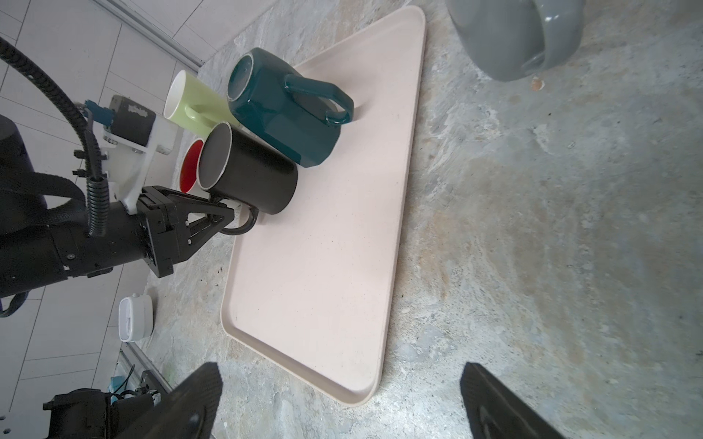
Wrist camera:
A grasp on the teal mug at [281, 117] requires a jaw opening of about 7.5cm.
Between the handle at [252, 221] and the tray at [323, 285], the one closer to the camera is the tray.
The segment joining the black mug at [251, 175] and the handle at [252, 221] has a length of 7.3cm.
